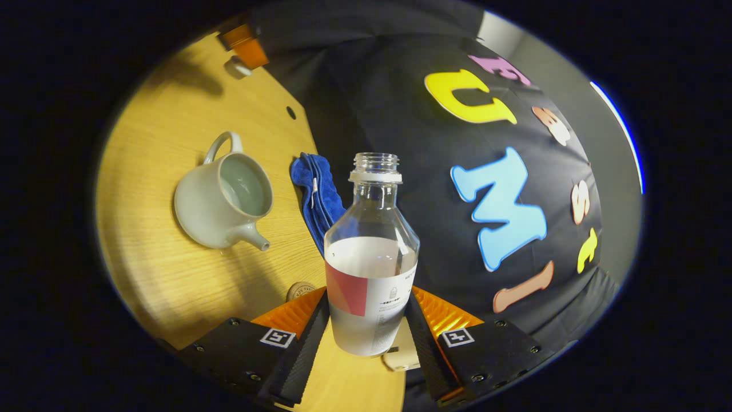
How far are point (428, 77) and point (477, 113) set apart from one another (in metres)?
0.25

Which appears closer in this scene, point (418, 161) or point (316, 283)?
point (316, 283)

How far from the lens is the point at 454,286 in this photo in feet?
1.52

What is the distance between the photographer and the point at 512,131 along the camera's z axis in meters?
0.45

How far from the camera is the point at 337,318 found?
112mm

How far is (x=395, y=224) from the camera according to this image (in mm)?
105

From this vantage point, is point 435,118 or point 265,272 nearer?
point 265,272

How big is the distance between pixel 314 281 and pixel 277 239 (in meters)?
0.10

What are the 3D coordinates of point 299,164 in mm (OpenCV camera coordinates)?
(-148, -115, 371)

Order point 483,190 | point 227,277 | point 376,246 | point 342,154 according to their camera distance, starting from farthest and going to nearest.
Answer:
point 342,154
point 483,190
point 227,277
point 376,246

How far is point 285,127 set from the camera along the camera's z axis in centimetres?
43.3

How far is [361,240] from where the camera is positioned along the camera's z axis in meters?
0.10

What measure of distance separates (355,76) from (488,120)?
1.767ft

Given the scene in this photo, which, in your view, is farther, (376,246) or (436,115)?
(436,115)

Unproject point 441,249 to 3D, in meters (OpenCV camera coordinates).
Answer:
(0.209, 0.123, 0.478)

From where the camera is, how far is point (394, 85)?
517mm

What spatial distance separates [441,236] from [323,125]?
555 millimetres

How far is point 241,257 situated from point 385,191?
18.3 cm

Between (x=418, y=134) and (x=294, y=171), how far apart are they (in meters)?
0.38

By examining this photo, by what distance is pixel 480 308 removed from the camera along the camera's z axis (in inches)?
17.27

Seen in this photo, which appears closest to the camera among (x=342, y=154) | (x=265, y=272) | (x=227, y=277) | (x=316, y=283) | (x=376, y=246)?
(x=376, y=246)

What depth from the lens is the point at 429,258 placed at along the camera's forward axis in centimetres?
48.4

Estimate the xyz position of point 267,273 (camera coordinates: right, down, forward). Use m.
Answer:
(-0.127, 0.091, 0.196)
